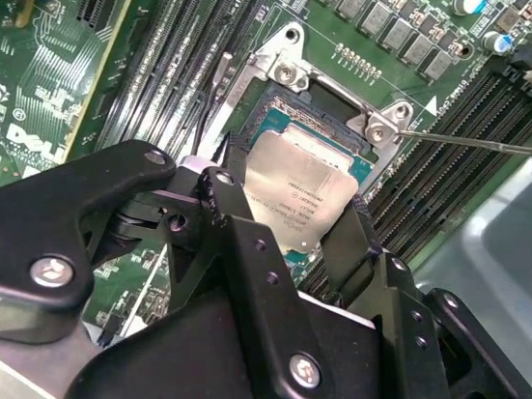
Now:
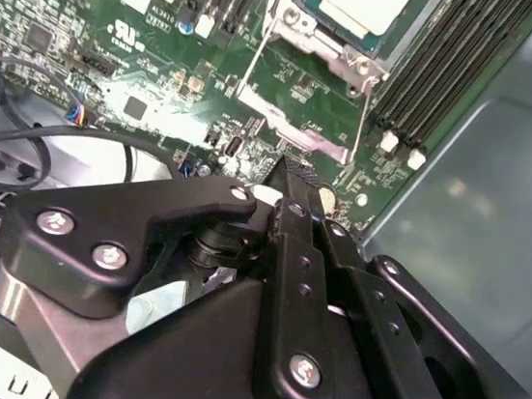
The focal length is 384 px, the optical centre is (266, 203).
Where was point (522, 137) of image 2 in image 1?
hidden
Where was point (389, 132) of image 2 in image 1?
hidden
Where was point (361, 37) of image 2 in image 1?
hidden
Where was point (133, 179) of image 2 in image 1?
hidden
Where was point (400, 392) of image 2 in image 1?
on the gripper
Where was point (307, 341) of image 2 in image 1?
on the gripper
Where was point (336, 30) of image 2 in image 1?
hidden
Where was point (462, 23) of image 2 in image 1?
[395, 207]
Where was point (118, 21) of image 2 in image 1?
hidden
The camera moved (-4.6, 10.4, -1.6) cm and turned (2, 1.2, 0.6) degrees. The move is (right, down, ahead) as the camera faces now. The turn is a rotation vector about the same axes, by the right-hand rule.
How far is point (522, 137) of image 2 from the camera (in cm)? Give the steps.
Same point in image 1: hidden, so can't triangulate
Depth by eye: about 18.0 cm
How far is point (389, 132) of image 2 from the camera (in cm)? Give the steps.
Same point in image 1: hidden, so can't triangulate
Depth by eye: about 21.5 cm
